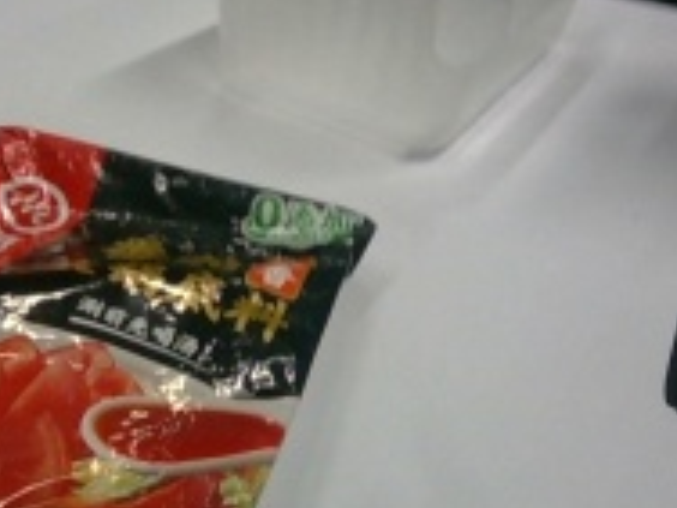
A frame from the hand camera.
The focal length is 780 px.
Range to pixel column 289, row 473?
23 centimeters
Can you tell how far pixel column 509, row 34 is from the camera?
38 centimeters
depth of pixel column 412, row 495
23 centimeters
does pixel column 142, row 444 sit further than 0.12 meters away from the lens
Yes
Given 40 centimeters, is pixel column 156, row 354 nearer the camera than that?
Yes
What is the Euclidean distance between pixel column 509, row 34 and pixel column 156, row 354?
25 centimeters
